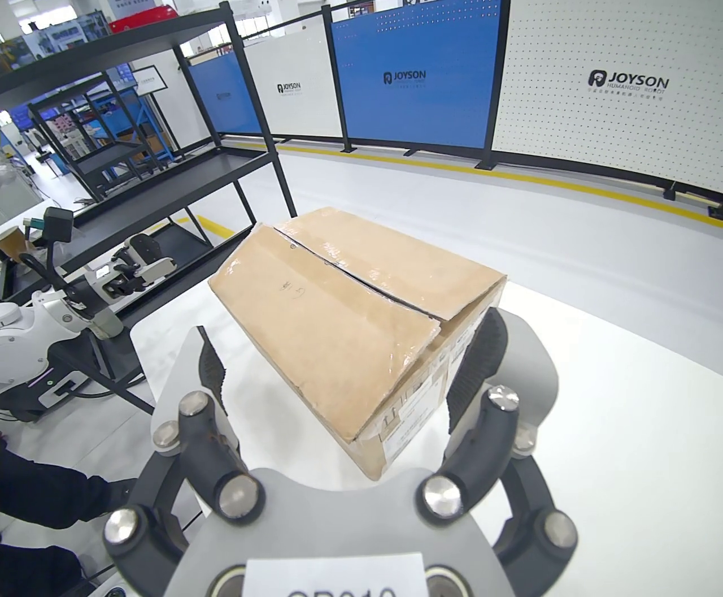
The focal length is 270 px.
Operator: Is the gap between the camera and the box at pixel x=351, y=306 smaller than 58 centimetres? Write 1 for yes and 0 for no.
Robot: 1
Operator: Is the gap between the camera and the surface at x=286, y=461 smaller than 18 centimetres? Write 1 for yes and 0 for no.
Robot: 0
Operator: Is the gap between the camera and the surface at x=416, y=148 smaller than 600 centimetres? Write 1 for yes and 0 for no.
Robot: 1
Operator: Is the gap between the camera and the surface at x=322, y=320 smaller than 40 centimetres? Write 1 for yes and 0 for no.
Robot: 1
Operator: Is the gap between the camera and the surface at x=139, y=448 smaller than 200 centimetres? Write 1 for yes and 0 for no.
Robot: 1
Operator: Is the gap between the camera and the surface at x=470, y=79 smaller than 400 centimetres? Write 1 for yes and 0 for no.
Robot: 1
